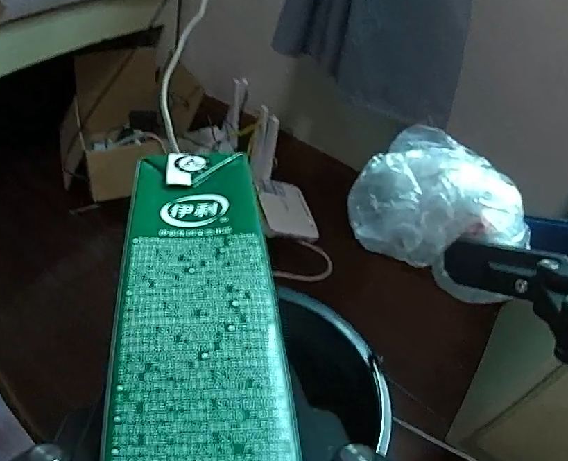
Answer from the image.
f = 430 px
More than 70 millimetres between the camera and the surface at (439,199)? Yep
What's the as-the-crow-flies distance from the surface at (548,196) to the surface at (507,411)? (Unit: mm) 402
Is the surface at (548,196) or the surface at (507,411) the nearer one? surface at (507,411)
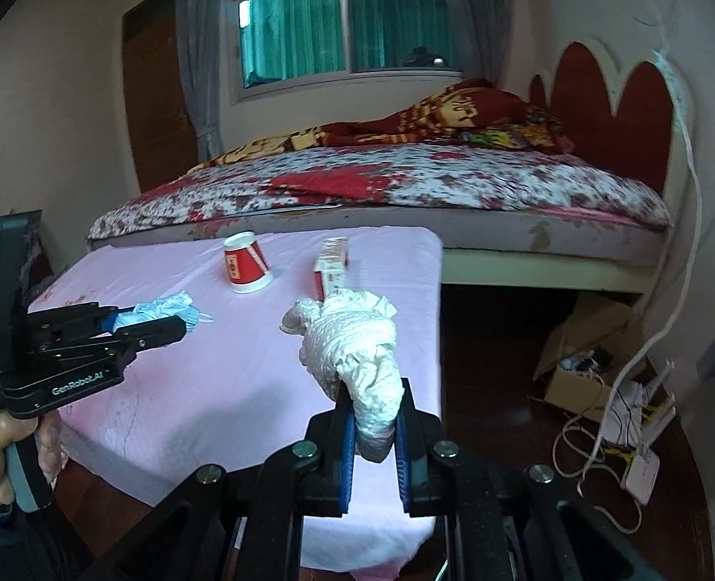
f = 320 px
More than 400 millimetres between the camera and the surface at (572,146)? Yep
What's the as-the-crow-flies distance from the surface at (261,188) to the surface at (140,198)? (Unit: mm) 698
Is the surface at (276,234) or the surface at (415,244) the nearer one? surface at (415,244)
